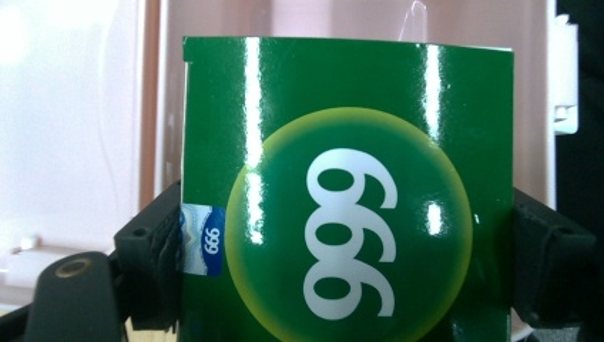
**Question:** I want to know how far the spot at pixel (448, 77) is from the spot at pixel (227, 128). In centimeters, please.
**Answer:** approx. 5.2 cm

**Question:** Compute the depth of the green carton near (349, 193) in camera coordinates. In centimeters, please. Write "n/a" for anything that's not in the picture.
**Answer:** approx. 7.1 cm

**Question:** what is distance between the pink box near (77, 128) and the spot at pixel (469, 299)
In centimeters, please. Write "n/a" for anything that's not in the picture.
**Answer:** approx. 30.3 cm

